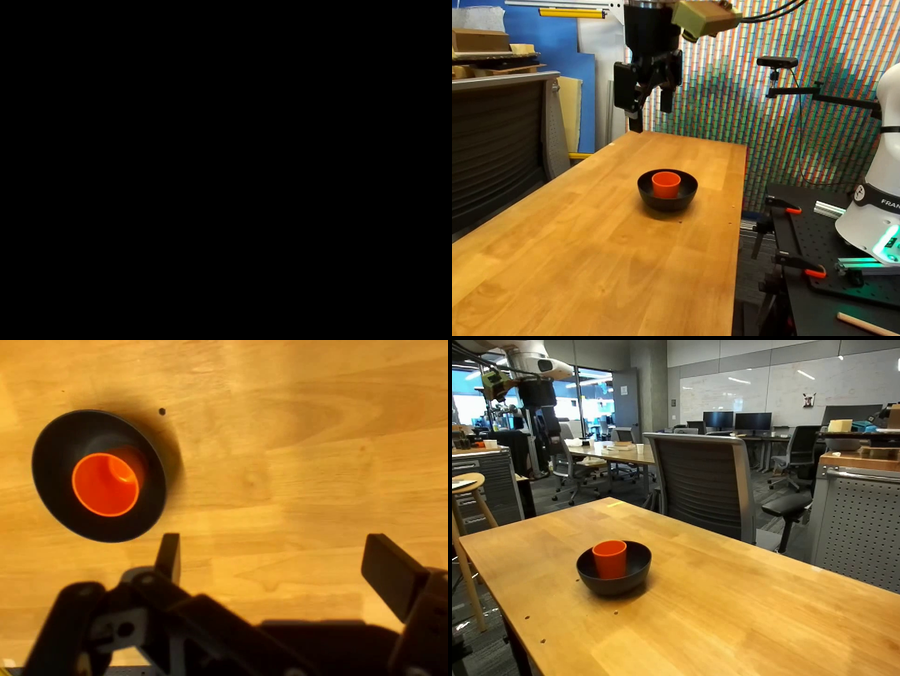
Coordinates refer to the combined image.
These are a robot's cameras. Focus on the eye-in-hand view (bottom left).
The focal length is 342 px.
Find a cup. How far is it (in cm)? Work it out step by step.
Pixel: (99, 490)
Opposite edges: (74, 492), (145, 475)
Apparent size = √((145 - 74)² + (492 - 475)²) = 73 px
True size ≈ 8.9 cm
Depth = focal length · true size / apparent size = 342 · 8.9 / 73 = 41.7 cm
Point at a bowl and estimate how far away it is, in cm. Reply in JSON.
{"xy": [55, 465], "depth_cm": 44.8}
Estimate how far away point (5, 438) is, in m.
0.481
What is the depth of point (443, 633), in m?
0.083
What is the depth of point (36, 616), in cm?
62.1
